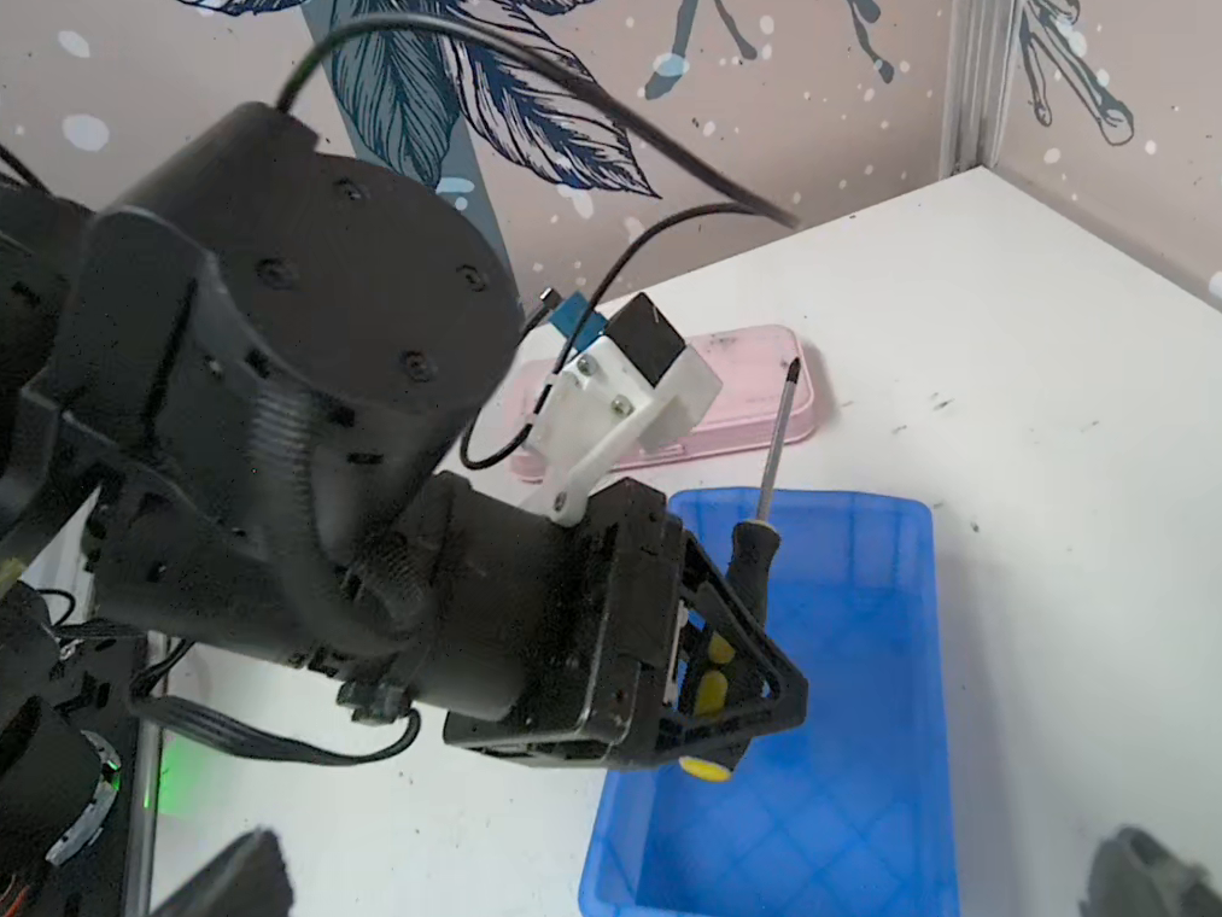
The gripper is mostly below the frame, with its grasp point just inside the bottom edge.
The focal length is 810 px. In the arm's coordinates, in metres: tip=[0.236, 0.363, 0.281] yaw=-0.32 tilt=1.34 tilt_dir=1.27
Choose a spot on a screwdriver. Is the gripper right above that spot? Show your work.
Screwdriver: pixel (754, 560)
Spot straight below the gripper: below the image
Error right in the image: about 0.012 m
Error up in the image: about 0.155 m
Image right, in the arm's axes = (cos(yaw), sin(yaw)) = (cos(-0.32), sin(-0.32)) = (0.949, -0.315)
Image up, in the arm's axes = (-sin(yaw), cos(yaw)) = (0.315, 0.949)
Move = error right * image right + error up * image up = 0.012 * (0.949, -0.315) + 0.155 * (0.315, 0.949) = (0.060, 0.143) m
New position = tip + move = (0.236, 0.363) + (0.060, 0.143) = (0.296, 0.506) m
Distance to move = sqrt(0.060^2 + 0.143^2) = 0.155 m
Lined up (within 0.02 m)? 0.155 >= 0.02, so no
